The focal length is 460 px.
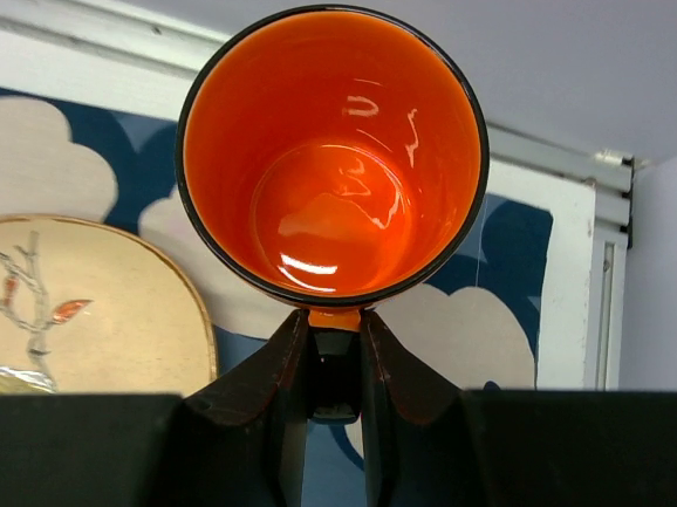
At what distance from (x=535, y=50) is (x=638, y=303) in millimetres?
212

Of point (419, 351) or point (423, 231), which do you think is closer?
point (423, 231)

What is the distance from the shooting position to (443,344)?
301mm

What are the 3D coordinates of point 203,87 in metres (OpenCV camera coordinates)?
(-0.036, -0.045, 0.123)

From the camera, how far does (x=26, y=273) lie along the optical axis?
263 millimetres

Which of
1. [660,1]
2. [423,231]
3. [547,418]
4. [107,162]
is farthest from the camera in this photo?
[107,162]

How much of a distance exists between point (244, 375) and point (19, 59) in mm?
324

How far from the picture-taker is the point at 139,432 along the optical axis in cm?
3.2

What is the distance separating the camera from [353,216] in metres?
0.161

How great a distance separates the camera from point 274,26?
127mm

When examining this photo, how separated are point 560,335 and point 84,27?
1.297 feet

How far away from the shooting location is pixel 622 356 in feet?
1.178

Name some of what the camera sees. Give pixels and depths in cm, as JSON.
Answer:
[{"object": "glossy orange cup", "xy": [332, 150], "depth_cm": 16.5}]

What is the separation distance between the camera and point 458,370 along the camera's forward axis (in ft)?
0.979

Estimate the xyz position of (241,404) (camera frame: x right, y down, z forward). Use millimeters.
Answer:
(-15, 24, 72)

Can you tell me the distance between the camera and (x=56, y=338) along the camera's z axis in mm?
258

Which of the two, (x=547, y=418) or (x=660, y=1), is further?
(x=660, y=1)

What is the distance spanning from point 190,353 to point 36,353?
8.5 cm
